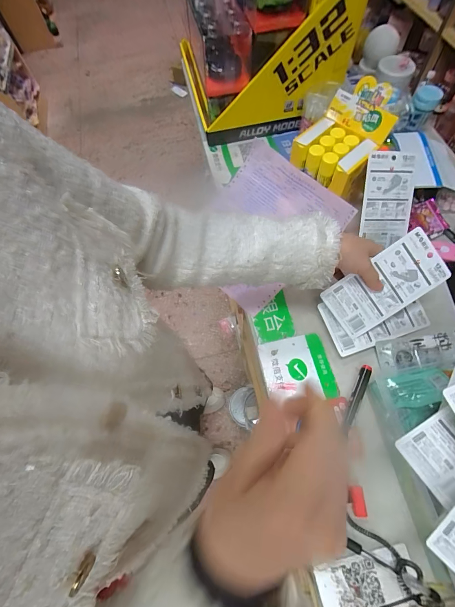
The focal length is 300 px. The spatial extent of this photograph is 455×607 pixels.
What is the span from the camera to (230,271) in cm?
37.5

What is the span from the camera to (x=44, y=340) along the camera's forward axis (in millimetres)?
185

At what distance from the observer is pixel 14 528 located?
14.9 centimetres

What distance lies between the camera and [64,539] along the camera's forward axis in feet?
0.536

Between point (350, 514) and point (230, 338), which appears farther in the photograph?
point (230, 338)

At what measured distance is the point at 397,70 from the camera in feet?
2.080

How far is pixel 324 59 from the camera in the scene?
1.820ft

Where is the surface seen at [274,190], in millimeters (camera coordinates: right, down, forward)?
(90, -220, 582)

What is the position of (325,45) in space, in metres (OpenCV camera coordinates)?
(0.176, -0.461, 0.535)

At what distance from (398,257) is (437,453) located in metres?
0.243

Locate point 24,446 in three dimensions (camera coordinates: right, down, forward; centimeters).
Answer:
(-10.9, 7.6, 16.2)

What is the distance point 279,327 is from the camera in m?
0.479

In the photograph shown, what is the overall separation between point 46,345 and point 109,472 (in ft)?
0.287

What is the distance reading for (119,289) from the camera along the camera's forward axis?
0.226 meters

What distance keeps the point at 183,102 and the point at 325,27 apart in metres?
1.888

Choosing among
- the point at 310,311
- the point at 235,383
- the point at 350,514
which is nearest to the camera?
the point at 350,514

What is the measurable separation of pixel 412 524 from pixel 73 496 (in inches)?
15.56

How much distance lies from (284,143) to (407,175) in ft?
0.885

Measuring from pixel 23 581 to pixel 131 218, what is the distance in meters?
0.263

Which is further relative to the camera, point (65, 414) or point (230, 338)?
point (230, 338)

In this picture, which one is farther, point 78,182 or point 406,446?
point 406,446

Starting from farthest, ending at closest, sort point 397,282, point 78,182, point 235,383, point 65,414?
point 235,383, point 397,282, point 78,182, point 65,414

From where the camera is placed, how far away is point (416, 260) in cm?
42.0
